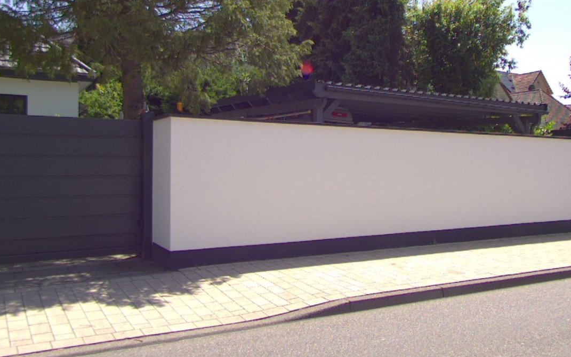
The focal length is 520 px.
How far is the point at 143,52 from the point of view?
681cm

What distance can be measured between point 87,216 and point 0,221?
99cm

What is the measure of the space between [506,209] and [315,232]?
434 cm

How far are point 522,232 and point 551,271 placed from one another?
2806mm

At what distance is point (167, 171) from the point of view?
6.51 meters

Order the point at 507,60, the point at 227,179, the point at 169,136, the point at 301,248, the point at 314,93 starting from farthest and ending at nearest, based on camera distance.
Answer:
the point at 507,60 > the point at 314,93 > the point at 301,248 > the point at 227,179 > the point at 169,136

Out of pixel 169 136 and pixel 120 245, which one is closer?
pixel 169 136

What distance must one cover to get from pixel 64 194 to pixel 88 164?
478mm

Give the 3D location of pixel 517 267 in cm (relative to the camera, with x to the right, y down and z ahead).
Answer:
(310, 112, 702)

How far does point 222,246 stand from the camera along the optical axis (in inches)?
273

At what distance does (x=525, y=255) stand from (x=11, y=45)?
7793mm

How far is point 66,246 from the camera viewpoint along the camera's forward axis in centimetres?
670

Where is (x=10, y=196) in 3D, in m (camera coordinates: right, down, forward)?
(-3.35, 0.20, 6.41)

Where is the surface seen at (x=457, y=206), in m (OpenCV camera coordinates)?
(3.02, 0.47, 9.21)

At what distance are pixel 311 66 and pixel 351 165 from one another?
12.7 metres

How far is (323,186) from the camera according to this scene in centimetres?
773

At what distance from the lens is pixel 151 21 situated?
6.68m

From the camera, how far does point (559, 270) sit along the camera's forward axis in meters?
7.24

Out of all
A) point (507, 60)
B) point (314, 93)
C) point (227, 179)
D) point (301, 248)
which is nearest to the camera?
point (227, 179)

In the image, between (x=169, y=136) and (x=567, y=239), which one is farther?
(x=567, y=239)

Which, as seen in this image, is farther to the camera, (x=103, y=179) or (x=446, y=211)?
(x=446, y=211)

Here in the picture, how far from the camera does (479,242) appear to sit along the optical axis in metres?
8.78

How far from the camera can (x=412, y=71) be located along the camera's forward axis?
59.7ft
